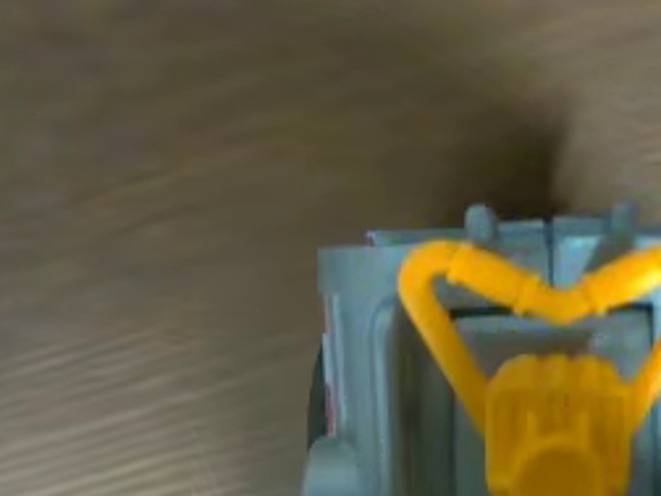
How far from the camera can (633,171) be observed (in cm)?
13.3

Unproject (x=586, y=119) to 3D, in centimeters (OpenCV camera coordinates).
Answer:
(4.2, -2.1, 13.5)

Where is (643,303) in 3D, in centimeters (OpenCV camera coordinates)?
(3.0, 0.5, 7.9)

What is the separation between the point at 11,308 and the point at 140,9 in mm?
57

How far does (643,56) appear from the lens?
13.1cm

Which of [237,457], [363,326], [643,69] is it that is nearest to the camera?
[363,326]

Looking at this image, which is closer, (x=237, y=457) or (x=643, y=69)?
(x=643, y=69)

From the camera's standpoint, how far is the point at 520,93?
0.450 ft

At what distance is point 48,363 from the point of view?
0.536 feet

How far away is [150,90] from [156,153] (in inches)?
0.41

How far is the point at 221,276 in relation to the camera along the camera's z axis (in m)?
0.153

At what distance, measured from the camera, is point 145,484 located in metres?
0.161

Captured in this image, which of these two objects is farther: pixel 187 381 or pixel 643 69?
pixel 187 381

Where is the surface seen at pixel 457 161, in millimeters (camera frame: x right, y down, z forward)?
(21, -14, 141)

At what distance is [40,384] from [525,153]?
95 mm

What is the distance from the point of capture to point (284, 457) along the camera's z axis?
153 mm

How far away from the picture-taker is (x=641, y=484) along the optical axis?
7.7 centimetres

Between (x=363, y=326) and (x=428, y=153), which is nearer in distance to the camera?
(x=363, y=326)

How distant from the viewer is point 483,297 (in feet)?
0.271

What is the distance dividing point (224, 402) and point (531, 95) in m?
0.075

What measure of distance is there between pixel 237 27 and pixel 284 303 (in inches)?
1.82

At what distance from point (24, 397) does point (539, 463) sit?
11.9cm

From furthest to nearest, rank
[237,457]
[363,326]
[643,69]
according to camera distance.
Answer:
[237,457]
[643,69]
[363,326]
